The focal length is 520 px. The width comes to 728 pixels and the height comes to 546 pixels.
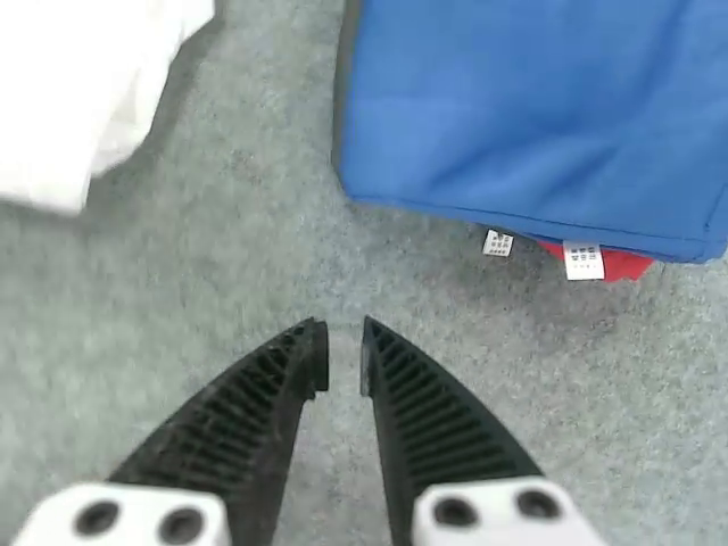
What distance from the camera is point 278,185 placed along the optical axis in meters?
0.236

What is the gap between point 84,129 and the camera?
7.98 inches

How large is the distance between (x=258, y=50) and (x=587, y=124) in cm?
14.2

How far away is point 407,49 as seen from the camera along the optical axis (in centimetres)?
19.6

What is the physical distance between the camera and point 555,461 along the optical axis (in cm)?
27.9

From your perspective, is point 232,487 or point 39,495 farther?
point 39,495

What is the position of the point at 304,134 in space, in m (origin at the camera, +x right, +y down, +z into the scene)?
(-0.024, -0.061, 0.237)

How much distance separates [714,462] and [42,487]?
357 millimetres

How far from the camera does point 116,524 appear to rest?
0.071m

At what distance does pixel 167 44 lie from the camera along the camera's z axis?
0.709 feet

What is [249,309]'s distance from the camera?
23.9 centimetres

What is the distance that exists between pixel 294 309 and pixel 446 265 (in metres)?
0.079

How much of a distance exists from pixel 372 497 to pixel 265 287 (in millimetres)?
118

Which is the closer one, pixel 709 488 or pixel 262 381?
pixel 262 381

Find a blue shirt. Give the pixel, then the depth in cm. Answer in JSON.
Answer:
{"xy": [535, 102], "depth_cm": 19.8}

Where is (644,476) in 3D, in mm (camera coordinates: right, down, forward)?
(162, 118, 291)

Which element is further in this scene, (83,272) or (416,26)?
(83,272)

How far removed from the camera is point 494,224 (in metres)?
0.197
